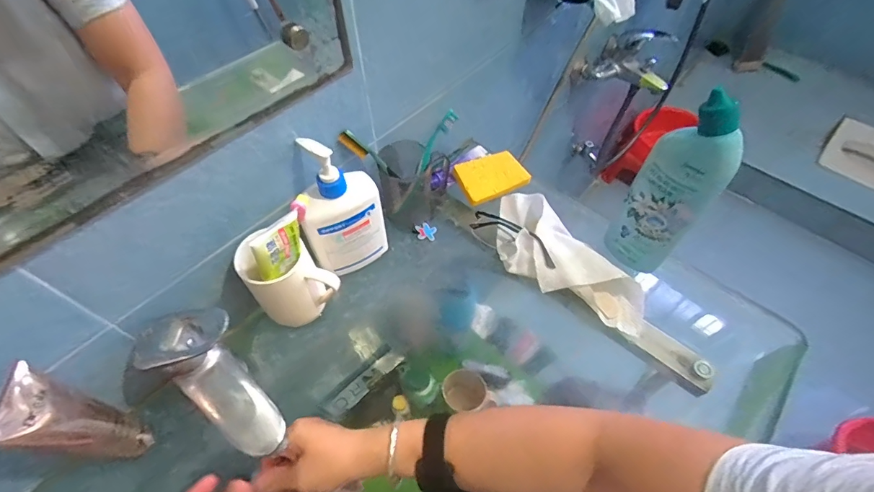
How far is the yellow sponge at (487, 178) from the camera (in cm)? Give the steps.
Opposite edges: (460, 187), (522, 164)
Physical size: about 10.0 cm
Apparent size = sqrt((522 - 460)^2 + (187 - 164)^2) = 66 px
Focal length: about 410 px
Depth = focal length * physical size / apparent size = 410 * 10.0 / 66 = 62.1 cm
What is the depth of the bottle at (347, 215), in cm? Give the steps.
Opposite edges: (315, 140), (339, 276)
Physical size: about 16.1 cm
Apparent size = sqrt((339 - 315)^2 + (276 - 140)^2) = 138 px
Depth = focal length * physical size / apparent size = 410 * 16.1 / 138 = 47.8 cm
